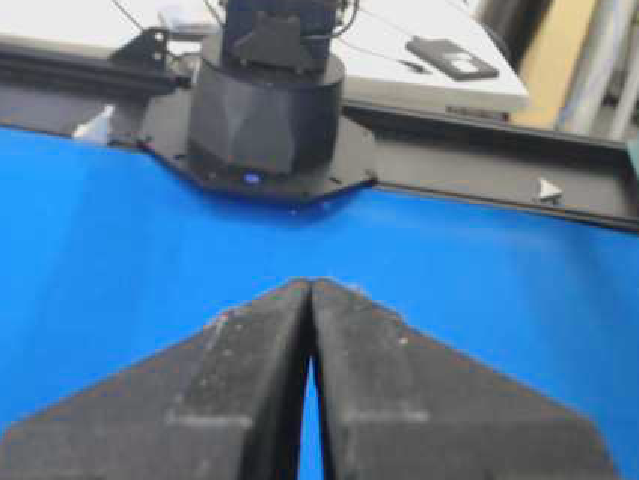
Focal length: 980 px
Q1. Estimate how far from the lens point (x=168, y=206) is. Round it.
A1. roughly 74 centimeters

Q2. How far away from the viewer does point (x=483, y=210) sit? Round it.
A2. roughly 83 centimeters

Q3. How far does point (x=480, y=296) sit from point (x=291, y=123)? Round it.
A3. roughly 19 centimeters

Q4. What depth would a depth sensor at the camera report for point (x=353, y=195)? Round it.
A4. roughly 81 centimeters

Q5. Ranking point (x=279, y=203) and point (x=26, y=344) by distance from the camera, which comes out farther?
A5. point (x=279, y=203)

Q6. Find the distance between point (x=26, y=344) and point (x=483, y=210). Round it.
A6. roughly 41 centimeters

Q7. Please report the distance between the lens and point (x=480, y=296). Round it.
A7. roughly 71 centimeters

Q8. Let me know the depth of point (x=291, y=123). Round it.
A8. roughly 75 centimeters

